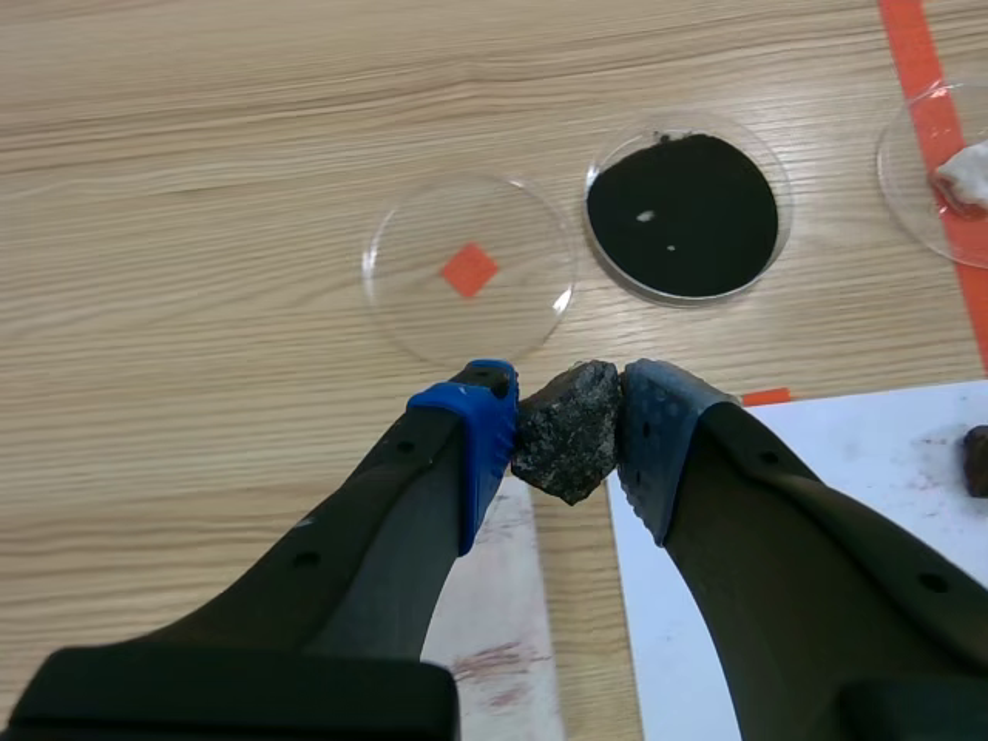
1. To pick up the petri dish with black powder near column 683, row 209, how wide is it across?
approx. 9.0 cm
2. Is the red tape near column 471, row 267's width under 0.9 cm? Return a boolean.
false
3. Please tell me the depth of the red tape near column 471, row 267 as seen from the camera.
approx. 26.1 cm
